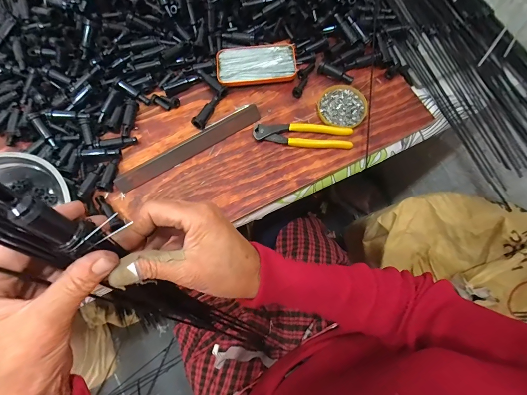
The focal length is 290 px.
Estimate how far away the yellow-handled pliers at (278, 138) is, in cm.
49.3
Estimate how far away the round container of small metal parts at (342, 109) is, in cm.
50.7
